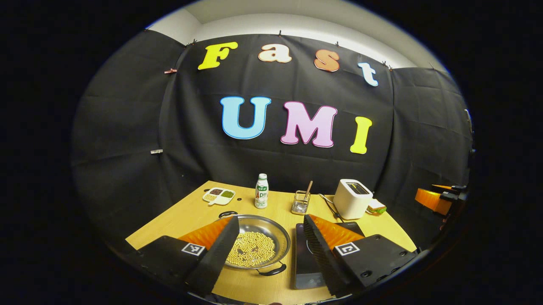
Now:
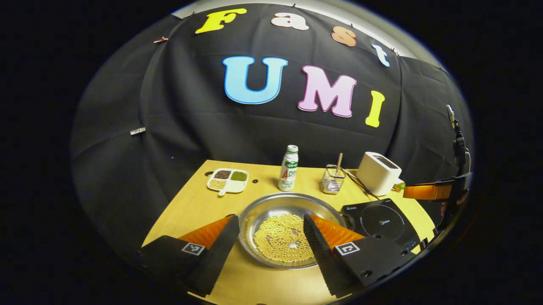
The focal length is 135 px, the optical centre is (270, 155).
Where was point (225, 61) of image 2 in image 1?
[221, 101]
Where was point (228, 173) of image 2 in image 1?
[220, 191]
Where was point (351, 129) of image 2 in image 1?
[334, 158]
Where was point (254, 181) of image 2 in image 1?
[238, 199]
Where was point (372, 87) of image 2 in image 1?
[357, 112]
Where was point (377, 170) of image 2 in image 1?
[347, 196]
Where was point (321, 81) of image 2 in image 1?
[301, 115]
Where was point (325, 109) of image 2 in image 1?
[305, 141]
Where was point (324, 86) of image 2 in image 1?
[304, 120]
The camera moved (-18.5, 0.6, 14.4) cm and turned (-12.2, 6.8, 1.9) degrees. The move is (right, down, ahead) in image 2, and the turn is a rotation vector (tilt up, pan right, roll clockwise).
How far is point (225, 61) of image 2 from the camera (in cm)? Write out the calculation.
Same point in image 1: (221, 101)
Lens distortion: too large to triangulate
Depth by eye ≈ 50.0 cm
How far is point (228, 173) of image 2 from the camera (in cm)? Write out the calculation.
Same point in image 1: (220, 191)
Lens distortion: too large to triangulate
Depth by eye ≈ 57.5 cm
